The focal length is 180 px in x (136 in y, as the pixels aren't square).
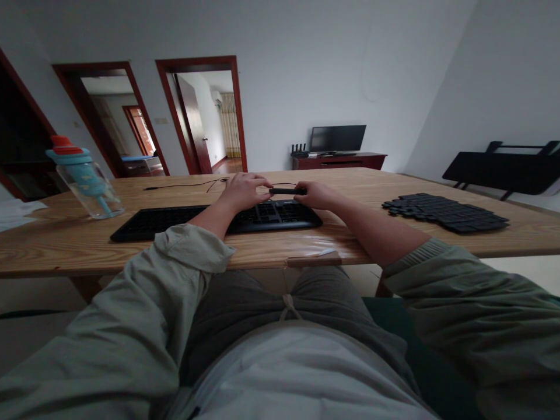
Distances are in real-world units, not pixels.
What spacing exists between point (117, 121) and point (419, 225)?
24.758 feet

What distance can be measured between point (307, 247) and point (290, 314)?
0.22m

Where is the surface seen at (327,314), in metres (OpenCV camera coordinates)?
(0.099, 0.299, 0.415)

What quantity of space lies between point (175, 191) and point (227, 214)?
418 millimetres

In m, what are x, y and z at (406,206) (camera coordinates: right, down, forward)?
(0.294, -0.011, 0.470)

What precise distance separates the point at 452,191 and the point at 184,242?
73.7 cm

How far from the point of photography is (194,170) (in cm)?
269.1

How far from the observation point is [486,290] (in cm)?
21.0

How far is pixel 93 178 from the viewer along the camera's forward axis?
360 mm

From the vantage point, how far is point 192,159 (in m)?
2.63

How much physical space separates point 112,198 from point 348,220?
54.1 cm

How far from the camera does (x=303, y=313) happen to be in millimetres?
404

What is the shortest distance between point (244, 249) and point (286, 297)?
266 mm

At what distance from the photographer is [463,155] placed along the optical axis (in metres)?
2.21

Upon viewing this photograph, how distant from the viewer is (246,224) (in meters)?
0.37

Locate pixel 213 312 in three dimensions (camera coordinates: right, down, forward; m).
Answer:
(-0.156, 0.315, 0.408)

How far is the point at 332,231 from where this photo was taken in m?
0.38

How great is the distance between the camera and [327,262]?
0.30 meters
